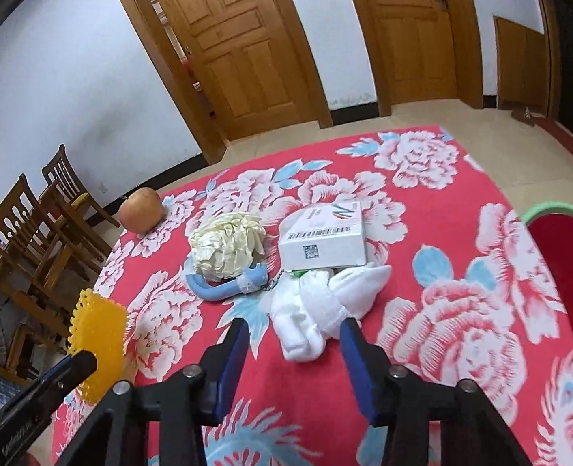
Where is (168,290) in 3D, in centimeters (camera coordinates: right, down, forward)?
(-12.5, 5.7, 23.5)

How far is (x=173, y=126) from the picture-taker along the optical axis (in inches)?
63.01

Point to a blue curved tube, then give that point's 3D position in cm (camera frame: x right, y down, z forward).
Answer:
[218,288], at (-5.5, 4.3, 19.2)

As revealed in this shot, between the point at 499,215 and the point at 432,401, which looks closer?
the point at 432,401

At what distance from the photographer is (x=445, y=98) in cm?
162.2

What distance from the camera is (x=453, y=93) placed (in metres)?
1.564

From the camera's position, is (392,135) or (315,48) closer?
(392,135)

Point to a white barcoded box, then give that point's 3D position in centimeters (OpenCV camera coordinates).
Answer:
[324,239], at (2.1, 0.3, 13.5)

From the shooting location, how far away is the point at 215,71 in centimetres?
160.0

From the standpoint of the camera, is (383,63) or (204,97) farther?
(204,97)

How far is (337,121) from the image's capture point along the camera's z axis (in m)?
1.642

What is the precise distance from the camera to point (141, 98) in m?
1.389

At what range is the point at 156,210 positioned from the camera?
328mm

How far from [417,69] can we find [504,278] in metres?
2.102

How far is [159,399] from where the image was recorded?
5.9 cm

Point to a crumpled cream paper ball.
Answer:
(226, 243)

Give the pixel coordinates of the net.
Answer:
(99, 344)

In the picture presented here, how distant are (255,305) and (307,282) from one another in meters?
0.071

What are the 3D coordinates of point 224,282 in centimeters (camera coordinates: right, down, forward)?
(-5.2, 4.1, 20.2)

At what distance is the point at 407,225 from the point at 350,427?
16.1cm

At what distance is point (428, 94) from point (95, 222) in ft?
11.082
